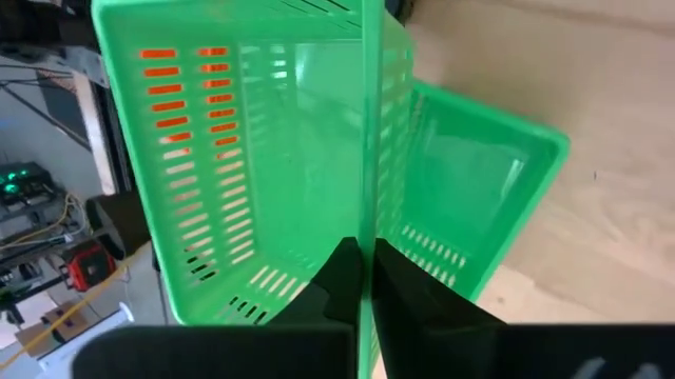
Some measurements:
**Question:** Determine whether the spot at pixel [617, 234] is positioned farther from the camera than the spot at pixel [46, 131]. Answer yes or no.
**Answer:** No

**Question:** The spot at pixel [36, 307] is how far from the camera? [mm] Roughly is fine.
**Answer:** 3781 millimeters

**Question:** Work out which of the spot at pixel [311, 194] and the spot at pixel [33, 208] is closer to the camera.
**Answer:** The spot at pixel [311, 194]

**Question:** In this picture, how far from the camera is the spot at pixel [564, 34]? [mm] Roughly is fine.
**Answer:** 215 millimeters

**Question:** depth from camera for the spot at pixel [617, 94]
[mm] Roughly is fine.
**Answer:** 211 millimeters

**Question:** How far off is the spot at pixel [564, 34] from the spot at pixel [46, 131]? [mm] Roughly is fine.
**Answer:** 4521 millimeters

